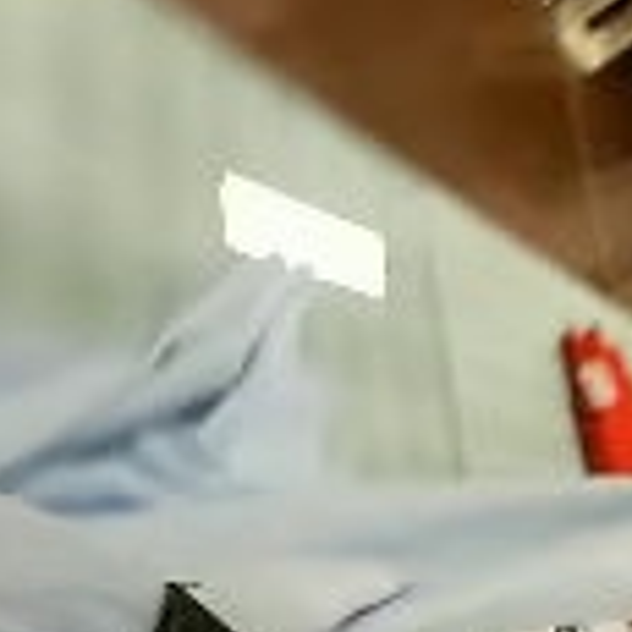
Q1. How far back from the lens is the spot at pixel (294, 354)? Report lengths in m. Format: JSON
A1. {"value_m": 0.797}

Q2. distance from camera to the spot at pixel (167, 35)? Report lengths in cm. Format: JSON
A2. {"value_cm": 76.9}

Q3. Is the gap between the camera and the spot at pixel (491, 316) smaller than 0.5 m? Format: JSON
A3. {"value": false}

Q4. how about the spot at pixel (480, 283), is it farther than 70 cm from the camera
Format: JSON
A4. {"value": true}

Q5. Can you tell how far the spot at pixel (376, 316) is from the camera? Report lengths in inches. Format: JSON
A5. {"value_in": 36.5}

